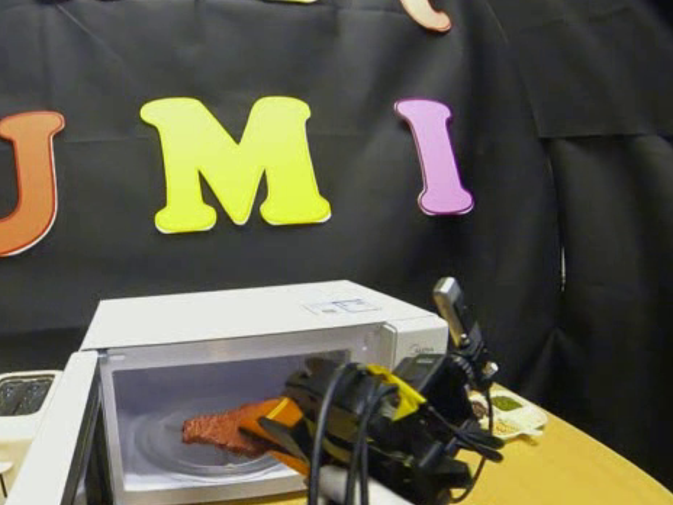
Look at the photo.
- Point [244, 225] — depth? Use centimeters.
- 83.8 cm.
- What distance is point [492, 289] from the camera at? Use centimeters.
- 103.9 cm.
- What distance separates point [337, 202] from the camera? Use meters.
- 0.928 m.
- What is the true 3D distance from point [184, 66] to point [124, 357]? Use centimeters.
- 68.5 cm.
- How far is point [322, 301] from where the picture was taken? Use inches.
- 23.3 in.
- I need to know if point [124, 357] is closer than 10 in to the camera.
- No.
